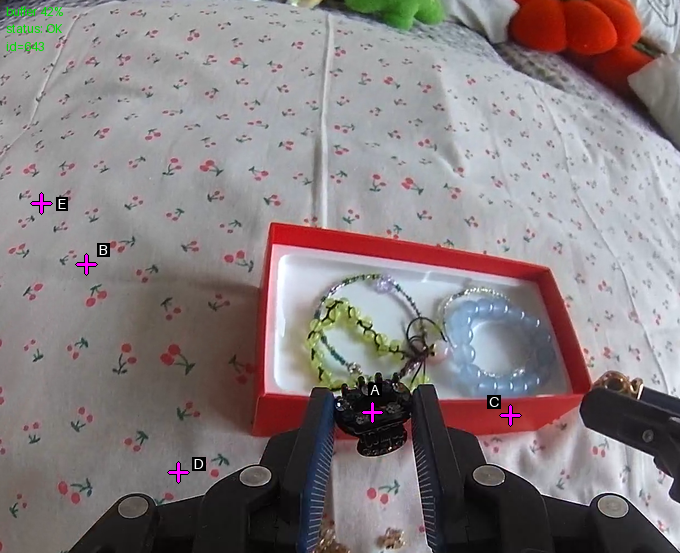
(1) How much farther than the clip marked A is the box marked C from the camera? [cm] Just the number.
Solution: 7.5
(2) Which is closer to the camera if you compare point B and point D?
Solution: point D
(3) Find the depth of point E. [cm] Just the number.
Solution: 24.0
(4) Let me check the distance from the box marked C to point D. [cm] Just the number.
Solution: 17.0
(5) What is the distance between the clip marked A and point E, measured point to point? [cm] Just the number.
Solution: 28.2
